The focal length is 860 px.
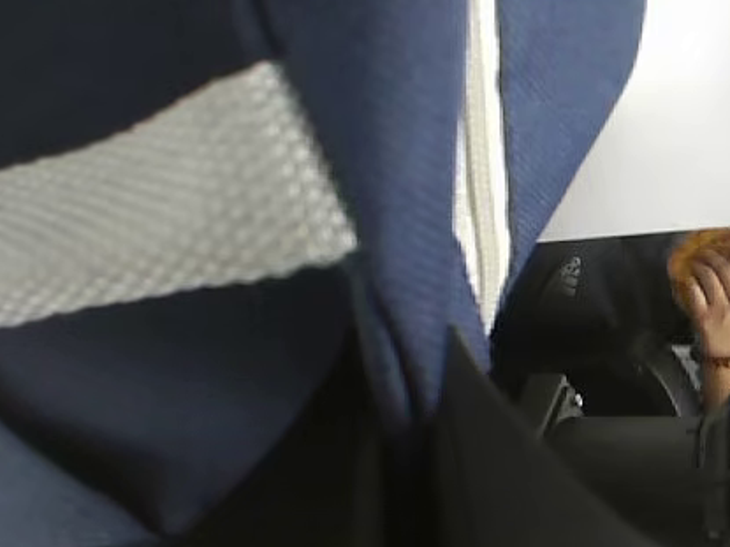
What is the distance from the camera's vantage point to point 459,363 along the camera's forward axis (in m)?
0.106

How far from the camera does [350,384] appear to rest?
0.099 metres

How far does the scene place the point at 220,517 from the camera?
74 mm

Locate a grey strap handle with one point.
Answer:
[76, 229]

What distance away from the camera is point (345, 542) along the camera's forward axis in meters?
0.070

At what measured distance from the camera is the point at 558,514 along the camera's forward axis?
7.5 cm

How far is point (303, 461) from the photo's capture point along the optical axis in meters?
0.084

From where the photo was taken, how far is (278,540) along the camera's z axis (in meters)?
0.070

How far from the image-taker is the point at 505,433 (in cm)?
9.0
